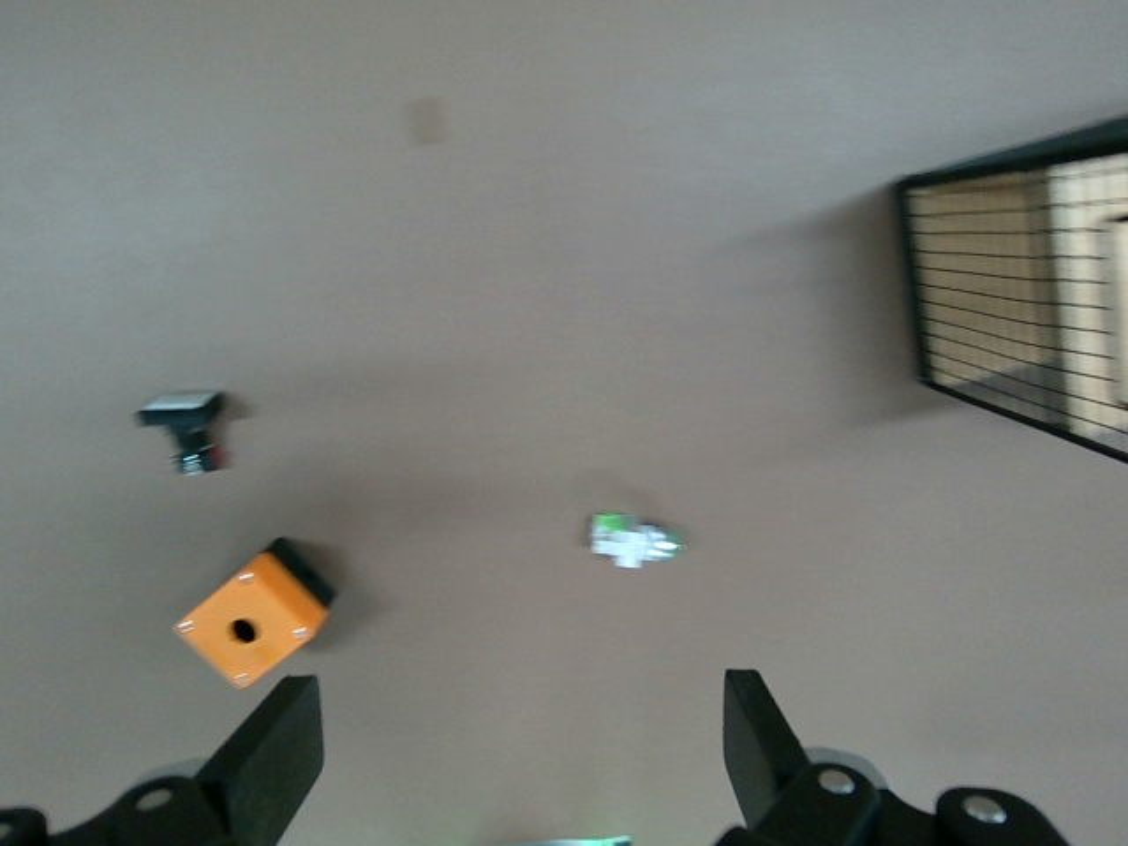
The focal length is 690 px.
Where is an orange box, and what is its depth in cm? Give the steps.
Position in the image: (268, 612)
Edges: (229, 581), (289, 652)
Span in the image = √((289 − 229)² + (652 − 581)²) = 93 px
Physical span ≈ 7.1 cm
Distance from the camera = focal length × physical span / span in the image = 690 × 7.1 / 93 = 52.7 cm
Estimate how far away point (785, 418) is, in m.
0.543
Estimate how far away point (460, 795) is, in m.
0.638
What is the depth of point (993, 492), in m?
0.564
